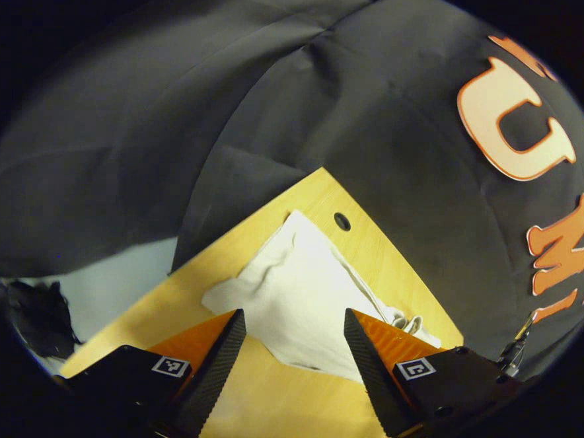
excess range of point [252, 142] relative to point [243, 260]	23.6cm
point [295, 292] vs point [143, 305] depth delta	12.0cm
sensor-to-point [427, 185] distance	35.3cm
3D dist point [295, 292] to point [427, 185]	33.4cm
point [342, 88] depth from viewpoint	33.0cm
